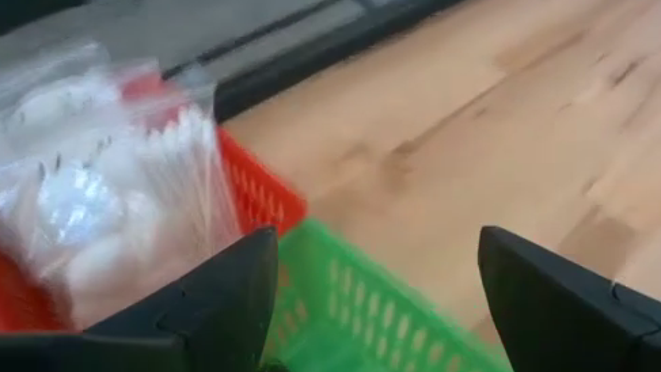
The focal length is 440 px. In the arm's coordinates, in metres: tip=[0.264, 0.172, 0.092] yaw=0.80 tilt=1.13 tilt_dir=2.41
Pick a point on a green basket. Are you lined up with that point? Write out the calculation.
Green basket: pixel (368, 346)
Going straight down, the gripper lands at: (390, 368)
Gap right in the image: about -0.009 m
Gap up in the image: about 0.011 m
Image right, in the arm's axes = (cos(yaw), sin(yaw)) = (cos(0.80), sin(0.80)) = (0.697, 0.717)
Image up, in the arm's axes = (-sin(yaw), cos(yaw)) = (-0.717, 0.697)
Move = gap right * image right + gap up * image up = -0.009 * (0.697, 0.717) + 0.011 * (-0.717, 0.697) = (-0.014, 0.001) m
Goal = tip + move = (0.264, 0.172) + (-0.014, 0.001) = (0.250, 0.173) m
Distance to move = sqrt((-0.014)^2 + 0.001^2) = 0.014 m
Lined up (within 0.02 m)? 0.014 < 0.02, so yes
